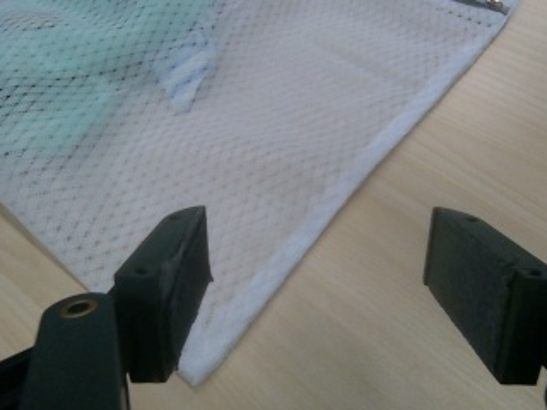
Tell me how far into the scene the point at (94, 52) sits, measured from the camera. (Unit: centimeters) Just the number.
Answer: 22.7
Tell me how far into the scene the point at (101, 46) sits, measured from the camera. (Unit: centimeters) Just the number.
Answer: 22.8
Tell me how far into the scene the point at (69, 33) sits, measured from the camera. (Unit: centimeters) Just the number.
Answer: 22.8
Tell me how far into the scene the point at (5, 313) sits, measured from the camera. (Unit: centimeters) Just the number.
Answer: 16.6
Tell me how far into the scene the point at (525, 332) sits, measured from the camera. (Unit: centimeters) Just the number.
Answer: 6.9
